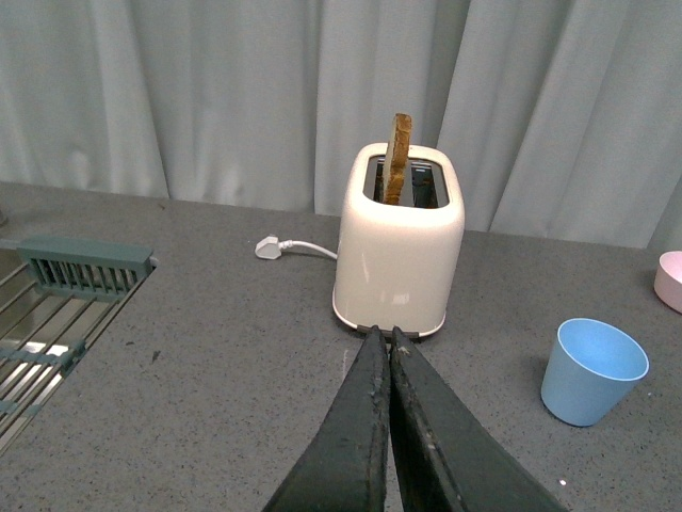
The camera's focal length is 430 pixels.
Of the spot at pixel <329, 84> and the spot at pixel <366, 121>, the spot at pixel <329, 84> is higher.
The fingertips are 0.277 metres off the table.
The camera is 0.348 metres above the table.
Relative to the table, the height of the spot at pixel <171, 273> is 0.000 metres.
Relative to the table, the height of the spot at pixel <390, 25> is 0.306 metres.
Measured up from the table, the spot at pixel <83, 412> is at 0.000 metres.
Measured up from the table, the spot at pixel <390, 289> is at 0.081 metres.
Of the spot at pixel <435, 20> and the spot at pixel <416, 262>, the spot at pixel <435, 20> is higher.
